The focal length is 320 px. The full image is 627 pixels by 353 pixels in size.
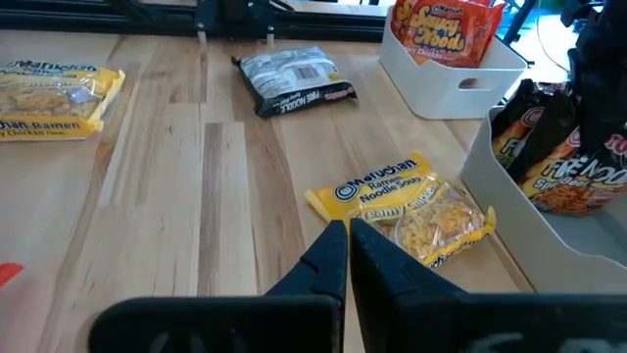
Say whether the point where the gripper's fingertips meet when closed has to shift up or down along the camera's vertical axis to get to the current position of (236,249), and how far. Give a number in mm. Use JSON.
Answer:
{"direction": "down", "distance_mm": 43}

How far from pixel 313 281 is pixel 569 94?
28.9 cm

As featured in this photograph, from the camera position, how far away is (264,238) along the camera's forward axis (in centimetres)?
28.0

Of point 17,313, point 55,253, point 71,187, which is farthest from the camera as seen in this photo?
point 71,187

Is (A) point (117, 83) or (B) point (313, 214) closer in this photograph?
(B) point (313, 214)

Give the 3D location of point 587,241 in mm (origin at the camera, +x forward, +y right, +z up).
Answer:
(321, 274, -66)

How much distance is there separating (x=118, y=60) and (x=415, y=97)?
41.6 cm

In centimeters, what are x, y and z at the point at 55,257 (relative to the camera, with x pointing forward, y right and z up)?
(24.3, -20.4, -6.2)

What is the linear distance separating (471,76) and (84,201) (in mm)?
433

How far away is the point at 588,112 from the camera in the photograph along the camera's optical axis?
24.6 centimetres

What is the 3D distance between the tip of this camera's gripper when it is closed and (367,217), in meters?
0.167

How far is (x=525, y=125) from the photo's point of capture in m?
0.296

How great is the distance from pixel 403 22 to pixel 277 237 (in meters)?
0.367

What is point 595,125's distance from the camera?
251 mm

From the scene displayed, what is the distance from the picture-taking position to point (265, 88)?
393 millimetres

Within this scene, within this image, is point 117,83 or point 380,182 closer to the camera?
point 380,182

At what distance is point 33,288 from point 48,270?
0.015 m

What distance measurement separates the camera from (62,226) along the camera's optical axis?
0.857 ft

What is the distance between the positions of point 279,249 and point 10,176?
256mm

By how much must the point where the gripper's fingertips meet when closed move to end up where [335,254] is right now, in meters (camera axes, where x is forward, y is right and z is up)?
(-0.033, -0.007, 0.000)

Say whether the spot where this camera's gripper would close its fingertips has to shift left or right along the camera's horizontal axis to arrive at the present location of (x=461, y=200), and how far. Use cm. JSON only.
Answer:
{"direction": "right", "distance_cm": 11.9}

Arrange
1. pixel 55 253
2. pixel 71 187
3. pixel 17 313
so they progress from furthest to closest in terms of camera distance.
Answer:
pixel 71 187 > pixel 55 253 > pixel 17 313

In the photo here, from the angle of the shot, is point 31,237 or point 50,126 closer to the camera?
point 31,237

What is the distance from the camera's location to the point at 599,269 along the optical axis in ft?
0.724

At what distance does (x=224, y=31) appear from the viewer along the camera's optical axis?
0.505 metres

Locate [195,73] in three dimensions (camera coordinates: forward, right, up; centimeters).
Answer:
(44.2, -17.3, 14.5)

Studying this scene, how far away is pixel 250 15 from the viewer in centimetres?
51.7
